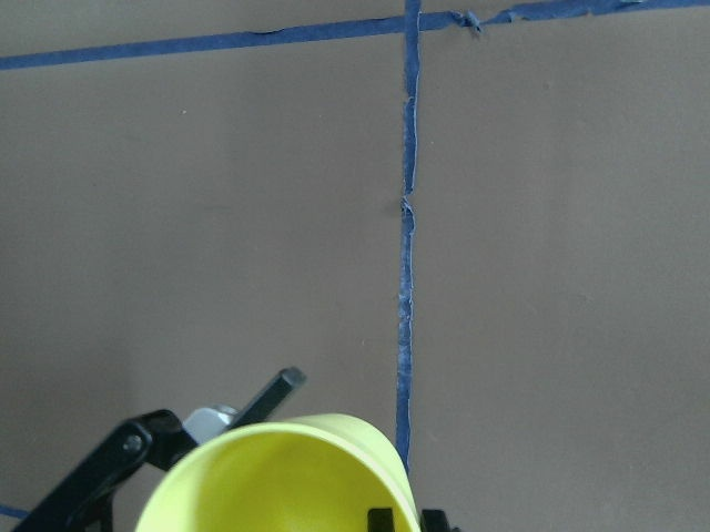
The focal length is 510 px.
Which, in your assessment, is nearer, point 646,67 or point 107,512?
point 107,512

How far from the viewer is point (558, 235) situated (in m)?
0.30

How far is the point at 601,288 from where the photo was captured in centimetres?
30.2

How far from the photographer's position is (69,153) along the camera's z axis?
0.40m

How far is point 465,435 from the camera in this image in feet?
1.10

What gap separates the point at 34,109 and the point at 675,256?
46.9 cm

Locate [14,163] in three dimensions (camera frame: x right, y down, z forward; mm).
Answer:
(-282, -83, 421)

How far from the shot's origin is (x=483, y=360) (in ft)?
1.07

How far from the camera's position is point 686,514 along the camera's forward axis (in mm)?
302

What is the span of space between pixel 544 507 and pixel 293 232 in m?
0.24

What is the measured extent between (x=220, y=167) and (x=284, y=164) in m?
0.05

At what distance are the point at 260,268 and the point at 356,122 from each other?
12.2cm

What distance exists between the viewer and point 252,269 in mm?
368

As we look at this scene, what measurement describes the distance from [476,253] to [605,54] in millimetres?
132

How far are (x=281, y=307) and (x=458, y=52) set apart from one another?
204mm

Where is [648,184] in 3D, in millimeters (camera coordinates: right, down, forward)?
(164, -45, 288)

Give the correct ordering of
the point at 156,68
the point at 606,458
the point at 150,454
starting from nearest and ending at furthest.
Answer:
1. the point at 150,454
2. the point at 606,458
3. the point at 156,68

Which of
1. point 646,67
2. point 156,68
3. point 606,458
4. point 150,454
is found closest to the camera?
point 150,454

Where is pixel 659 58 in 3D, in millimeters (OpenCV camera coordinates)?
(165, -113, 279)

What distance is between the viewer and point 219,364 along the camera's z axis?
1.266 ft

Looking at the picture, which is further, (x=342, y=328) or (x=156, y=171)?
(x=156, y=171)

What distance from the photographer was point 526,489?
1.078 feet

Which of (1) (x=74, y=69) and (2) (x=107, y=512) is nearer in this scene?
(2) (x=107, y=512)
